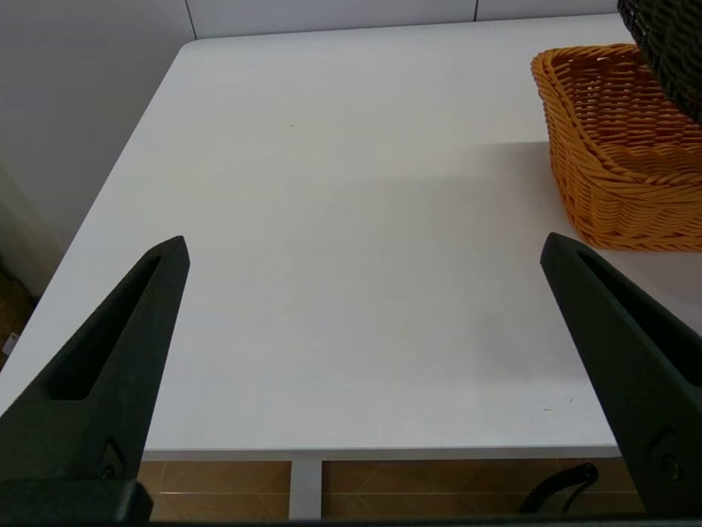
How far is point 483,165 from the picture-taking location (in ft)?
1.484

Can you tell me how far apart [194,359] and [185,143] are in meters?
0.271

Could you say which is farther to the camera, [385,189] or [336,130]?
[336,130]

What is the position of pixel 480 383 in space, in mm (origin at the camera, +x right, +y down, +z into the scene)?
(81, 75, 296)

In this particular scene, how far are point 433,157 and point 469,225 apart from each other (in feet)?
0.334

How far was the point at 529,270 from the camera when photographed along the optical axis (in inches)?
14.15

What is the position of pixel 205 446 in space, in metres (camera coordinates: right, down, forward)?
(-0.086, 0.108, 0.274)

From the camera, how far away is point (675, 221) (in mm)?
328

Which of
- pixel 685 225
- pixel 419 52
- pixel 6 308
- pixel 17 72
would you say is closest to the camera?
pixel 685 225

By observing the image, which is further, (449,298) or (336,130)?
(336,130)

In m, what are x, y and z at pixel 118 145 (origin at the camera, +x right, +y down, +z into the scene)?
(-0.411, -0.208, 0.819)

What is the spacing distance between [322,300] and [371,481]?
26.36 inches

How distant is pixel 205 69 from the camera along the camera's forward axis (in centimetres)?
61.2

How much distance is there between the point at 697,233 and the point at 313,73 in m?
0.445

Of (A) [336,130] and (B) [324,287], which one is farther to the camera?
(A) [336,130]

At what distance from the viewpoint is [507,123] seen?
500 millimetres

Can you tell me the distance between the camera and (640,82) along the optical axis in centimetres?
42.2

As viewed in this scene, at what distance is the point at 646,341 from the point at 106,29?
2.613 feet

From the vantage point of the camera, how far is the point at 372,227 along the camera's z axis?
1.307 feet

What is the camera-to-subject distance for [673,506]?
3.00 inches

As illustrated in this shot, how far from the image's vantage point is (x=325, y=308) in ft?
1.122

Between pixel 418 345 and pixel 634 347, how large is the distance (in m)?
0.234

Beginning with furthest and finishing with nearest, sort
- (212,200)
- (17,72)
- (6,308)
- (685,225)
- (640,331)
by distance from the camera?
(6,308), (17,72), (212,200), (685,225), (640,331)
